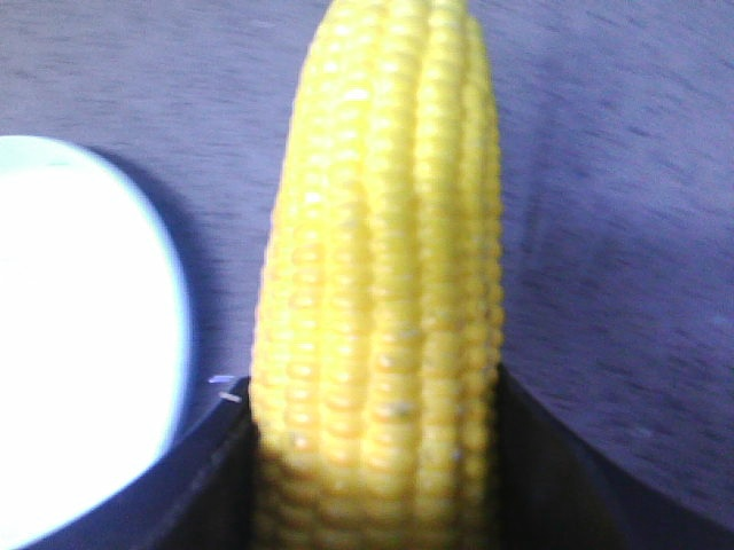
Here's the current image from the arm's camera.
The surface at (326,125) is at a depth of 9.8 cm.
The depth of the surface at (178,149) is 24.3 cm.
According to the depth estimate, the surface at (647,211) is 19.3 cm from the camera.
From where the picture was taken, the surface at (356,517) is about 8.1 cm away.
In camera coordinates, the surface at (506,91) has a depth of 21.5 cm.
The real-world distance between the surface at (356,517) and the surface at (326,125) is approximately 6.3 cm.
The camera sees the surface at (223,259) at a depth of 22.5 cm.
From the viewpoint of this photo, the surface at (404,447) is 8.3 cm away.
